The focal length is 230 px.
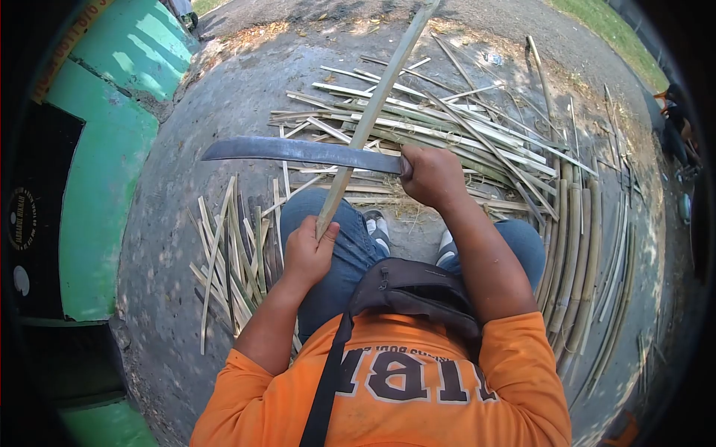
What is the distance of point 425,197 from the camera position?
33.6 centimetres

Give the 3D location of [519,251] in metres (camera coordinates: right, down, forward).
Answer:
(0.282, 0.042, 0.332)

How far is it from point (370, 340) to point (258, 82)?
1351 mm

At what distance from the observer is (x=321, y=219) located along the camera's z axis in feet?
1.19

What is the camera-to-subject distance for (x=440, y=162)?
0.31 meters

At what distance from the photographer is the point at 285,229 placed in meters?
0.41

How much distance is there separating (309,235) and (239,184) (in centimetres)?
69.4

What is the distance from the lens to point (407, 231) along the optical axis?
30.76 inches

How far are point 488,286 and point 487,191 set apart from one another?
1.944ft

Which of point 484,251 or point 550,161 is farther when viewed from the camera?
point 550,161

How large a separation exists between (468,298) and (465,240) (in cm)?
9.2

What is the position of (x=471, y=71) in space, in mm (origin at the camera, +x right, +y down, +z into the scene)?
(576, -805, 868)

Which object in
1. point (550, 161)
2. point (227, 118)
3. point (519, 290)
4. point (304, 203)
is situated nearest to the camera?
point (519, 290)

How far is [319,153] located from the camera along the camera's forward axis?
0.969 ft

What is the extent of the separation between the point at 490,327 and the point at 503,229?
0.623 ft

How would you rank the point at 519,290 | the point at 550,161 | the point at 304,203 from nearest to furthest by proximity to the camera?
the point at 519,290, the point at 304,203, the point at 550,161

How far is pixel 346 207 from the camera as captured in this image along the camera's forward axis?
1.461 ft

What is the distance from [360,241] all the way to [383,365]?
241mm

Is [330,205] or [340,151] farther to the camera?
[330,205]

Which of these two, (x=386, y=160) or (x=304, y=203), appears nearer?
(x=386, y=160)

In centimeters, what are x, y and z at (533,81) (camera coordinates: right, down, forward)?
(98.0, -82.8, 80.6)

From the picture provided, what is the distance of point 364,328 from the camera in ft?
1.08

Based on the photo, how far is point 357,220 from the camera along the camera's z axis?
453mm
